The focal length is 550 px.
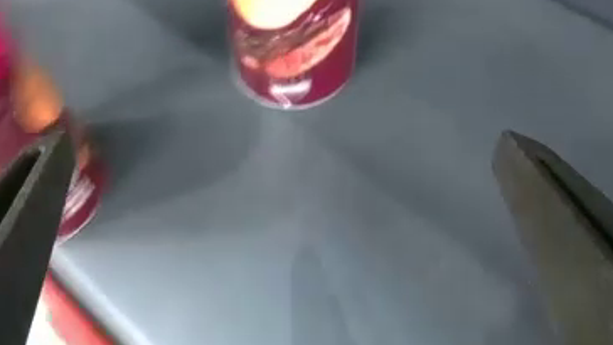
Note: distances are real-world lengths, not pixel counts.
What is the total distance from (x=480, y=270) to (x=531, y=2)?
164mm

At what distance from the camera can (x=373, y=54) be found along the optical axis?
306 mm

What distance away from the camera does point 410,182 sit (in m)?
0.274

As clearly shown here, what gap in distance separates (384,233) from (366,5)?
0.137m

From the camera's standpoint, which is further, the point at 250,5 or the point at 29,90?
the point at 250,5

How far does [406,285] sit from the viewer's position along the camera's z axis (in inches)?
9.89

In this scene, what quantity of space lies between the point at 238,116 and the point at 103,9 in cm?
11.7

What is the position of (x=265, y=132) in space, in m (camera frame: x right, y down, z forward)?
(-0.022, -0.020, 0.284)

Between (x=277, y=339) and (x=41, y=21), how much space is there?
234 mm

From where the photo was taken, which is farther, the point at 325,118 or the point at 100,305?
the point at 325,118

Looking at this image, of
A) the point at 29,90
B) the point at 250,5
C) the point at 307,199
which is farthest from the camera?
the point at 307,199

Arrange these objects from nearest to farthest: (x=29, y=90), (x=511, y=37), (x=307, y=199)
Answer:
(x=29, y=90) < (x=307, y=199) < (x=511, y=37)

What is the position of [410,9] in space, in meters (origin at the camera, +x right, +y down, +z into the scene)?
(0.057, -0.092, 0.321)

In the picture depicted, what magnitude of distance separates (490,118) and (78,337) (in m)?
0.225

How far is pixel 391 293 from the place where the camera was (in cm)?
24.9

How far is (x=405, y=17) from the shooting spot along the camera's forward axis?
0.318 m

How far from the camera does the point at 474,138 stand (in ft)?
0.940

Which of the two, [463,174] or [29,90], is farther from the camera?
[463,174]

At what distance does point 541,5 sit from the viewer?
328 millimetres

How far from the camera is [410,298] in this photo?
0.816ft

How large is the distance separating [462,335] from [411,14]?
17.5 centimetres

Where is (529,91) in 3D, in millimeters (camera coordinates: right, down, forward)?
(113, -42, 302)

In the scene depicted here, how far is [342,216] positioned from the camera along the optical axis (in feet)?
0.868
